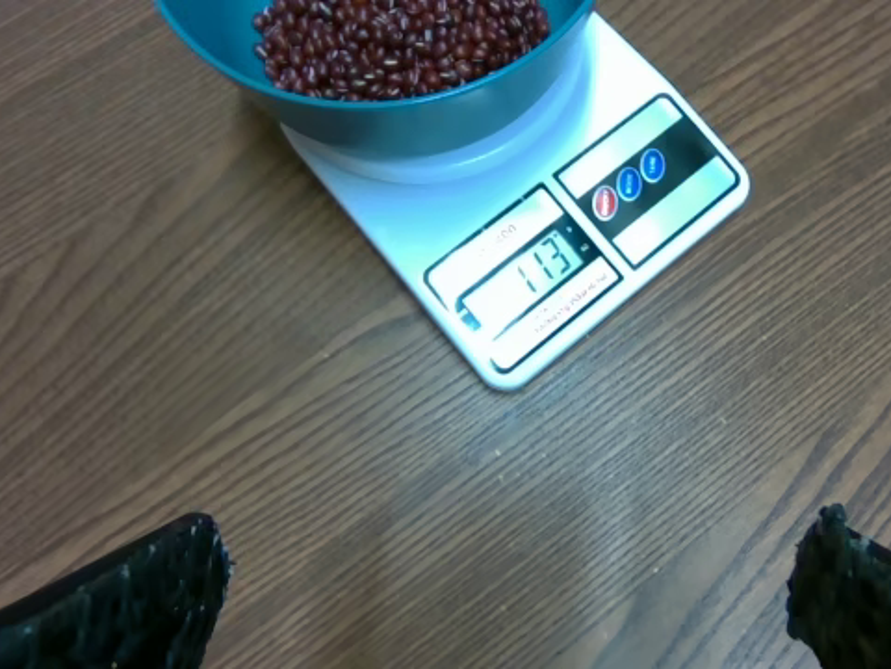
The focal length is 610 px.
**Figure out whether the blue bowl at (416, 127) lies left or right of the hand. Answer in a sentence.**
In this image, the blue bowl at (416, 127) sits on the gripper's left.

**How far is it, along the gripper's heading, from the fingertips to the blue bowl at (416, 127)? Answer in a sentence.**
For the fingertips to be even with the blue bowl at (416, 127), the arm must advance 14.0cm.

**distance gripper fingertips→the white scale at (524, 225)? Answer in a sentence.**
Measured at the fingertips, my distance to the white scale at (524, 225) is 18.5cm.

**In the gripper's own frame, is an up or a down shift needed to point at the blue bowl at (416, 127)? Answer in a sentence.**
For pointing at the blue bowl at (416, 127), the required vertical shift in the end effector's frame is up.

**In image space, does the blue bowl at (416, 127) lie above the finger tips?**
Yes.

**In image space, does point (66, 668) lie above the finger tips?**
No.

